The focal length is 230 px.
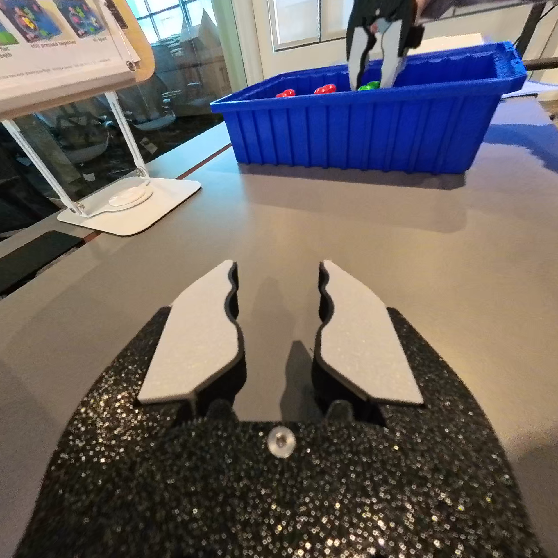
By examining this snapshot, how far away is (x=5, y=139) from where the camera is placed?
2726 millimetres

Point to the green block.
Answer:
(368, 87)

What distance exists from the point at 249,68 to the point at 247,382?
4.58 metres

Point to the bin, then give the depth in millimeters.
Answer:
(362, 132), 331 millimeters

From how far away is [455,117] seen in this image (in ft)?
0.90

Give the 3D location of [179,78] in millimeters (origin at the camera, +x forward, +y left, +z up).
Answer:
(3199, 1356, 2738)

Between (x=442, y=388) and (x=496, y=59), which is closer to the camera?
(x=442, y=388)

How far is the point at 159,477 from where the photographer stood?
4.5 cm

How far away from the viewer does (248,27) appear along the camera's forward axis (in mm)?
3200

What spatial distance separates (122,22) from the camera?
1.147ft

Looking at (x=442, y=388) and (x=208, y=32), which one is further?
(x=208, y=32)

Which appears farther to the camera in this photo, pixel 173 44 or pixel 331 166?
pixel 173 44

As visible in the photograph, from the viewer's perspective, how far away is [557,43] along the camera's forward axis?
2296 mm

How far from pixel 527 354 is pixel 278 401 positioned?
165 millimetres

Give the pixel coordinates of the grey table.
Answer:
[392,241]

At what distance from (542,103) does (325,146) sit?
12.679 ft

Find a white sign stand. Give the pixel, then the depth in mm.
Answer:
[127,205], 389 mm

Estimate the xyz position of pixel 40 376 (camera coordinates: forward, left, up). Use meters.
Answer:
(0.196, 0.199, -0.081)

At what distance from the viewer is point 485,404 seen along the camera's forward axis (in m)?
0.14

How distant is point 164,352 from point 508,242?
29.7 centimetres

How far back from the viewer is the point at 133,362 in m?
0.07
